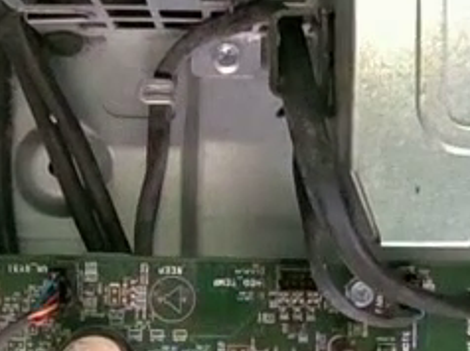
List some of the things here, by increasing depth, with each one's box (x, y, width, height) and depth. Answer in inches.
black cable: [294, 168, 127, 161]; 6.1 in
black cable: [134, 0, 140, 256]; 7.1 in
black cable: [4, 18, 128, 234]; 8.4 in
silver metal bracket: [138, 77, 38, 29]; 8.8 in

